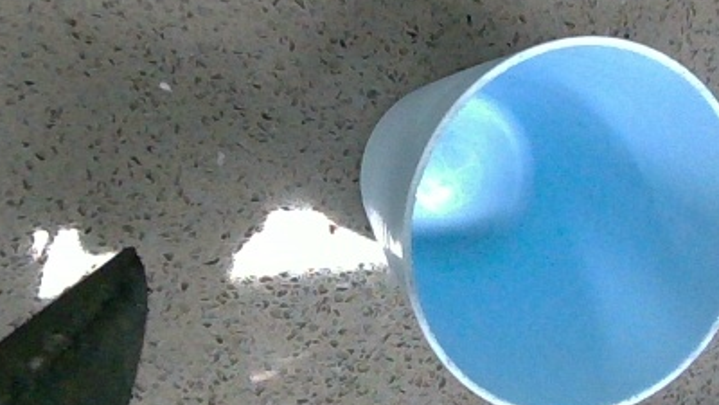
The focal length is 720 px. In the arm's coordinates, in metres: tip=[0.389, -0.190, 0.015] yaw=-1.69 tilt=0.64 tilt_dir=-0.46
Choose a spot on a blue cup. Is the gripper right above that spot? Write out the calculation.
Blue cup: pixel (556, 191)
Where the gripper would land: (308, 240)
Offset right in the image ≈ 0.067 m
Offset up in the image ≈ 0.016 m
Image right, in the arm's axes = (cos(yaw), sin(yaw)) = (cos(-1.69), sin(-1.69)) = (-0.119, -0.993)
Image up, in the arm's axes = (-sin(yaw), cos(yaw)) = (0.993, -0.119)
Move = offset right * image right + offset up * image up = 0.067 * (-0.119, -0.993) + 0.016 * (0.993, -0.119) = (0.008, -0.068) m
Goal = tip + move = (0.389, -0.190) + (0.008, -0.068) = (0.397, -0.258) m
Distance to move = sqrt(0.008^2 + (-0.068)^2) = 0.068 m
Lined up (within 0.02 m)? 0.068 >= 0.02, so no
